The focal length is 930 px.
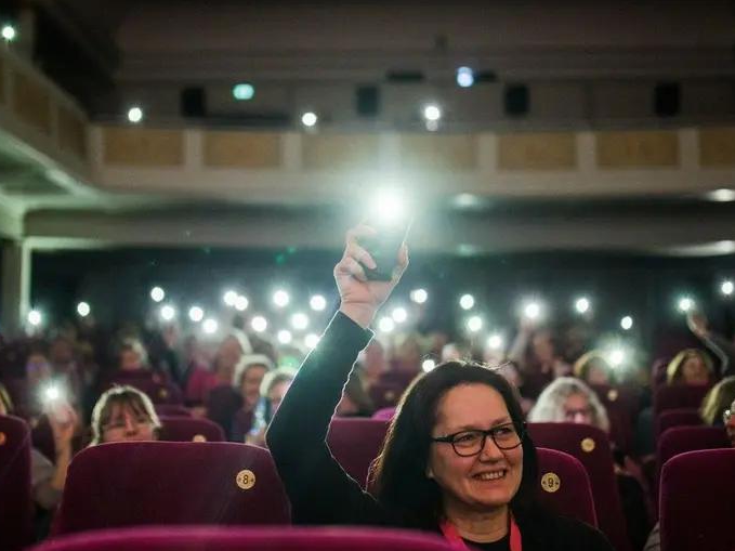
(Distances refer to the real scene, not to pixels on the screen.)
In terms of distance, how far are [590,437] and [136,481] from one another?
165 centimetres

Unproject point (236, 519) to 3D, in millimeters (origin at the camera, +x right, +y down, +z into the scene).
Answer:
(-314, 584, 2224)

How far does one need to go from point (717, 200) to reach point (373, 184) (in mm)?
5771

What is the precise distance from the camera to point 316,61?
17.5 m

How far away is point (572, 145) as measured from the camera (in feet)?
47.3

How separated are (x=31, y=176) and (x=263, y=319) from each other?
13.4 feet

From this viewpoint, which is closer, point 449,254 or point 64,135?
point 64,135

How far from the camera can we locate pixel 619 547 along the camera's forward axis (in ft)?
9.53

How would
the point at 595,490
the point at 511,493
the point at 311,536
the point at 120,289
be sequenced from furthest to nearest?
the point at 120,289, the point at 595,490, the point at 511,493, the point at 311,536

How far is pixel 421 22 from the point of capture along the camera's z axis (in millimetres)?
17589

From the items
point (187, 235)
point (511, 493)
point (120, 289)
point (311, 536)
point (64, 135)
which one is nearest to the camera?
point (311, 536)

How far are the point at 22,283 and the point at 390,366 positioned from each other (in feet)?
27.5

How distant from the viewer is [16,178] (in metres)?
12.7

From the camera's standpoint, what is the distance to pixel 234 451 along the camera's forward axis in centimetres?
226

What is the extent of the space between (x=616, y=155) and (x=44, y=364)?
9.29 m

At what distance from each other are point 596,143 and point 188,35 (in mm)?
8045

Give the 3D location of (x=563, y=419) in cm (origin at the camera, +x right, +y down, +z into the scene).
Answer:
(91, 67, 433)

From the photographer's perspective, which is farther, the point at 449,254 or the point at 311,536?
the point at 449,254

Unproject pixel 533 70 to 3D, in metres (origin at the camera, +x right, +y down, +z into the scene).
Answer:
(3.14, -3.89, 17.63)

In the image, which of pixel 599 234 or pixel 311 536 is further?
pixel 599 234

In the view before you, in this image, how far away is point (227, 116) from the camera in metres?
17.6

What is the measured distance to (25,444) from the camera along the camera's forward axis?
3342 mm

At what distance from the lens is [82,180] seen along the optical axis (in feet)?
42.7
